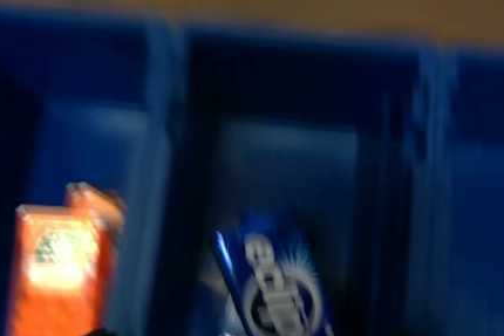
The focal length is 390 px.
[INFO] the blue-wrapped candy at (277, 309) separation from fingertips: 5.9cm
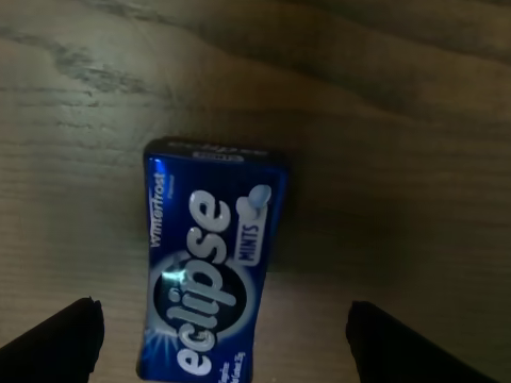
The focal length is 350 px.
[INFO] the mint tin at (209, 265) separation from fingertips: 1.3cm
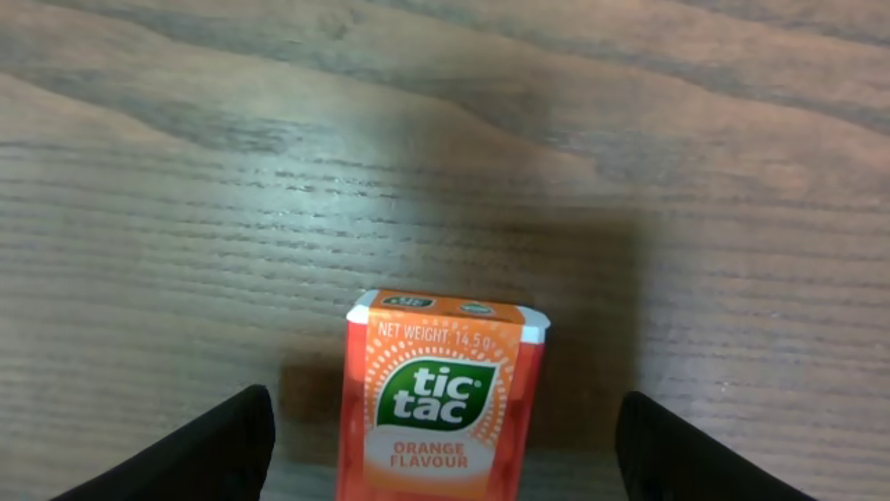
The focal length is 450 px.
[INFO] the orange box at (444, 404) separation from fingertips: 1.2cm
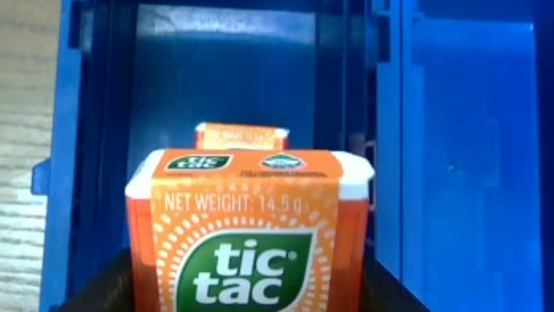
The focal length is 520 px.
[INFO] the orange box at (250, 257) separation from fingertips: 2.2cm
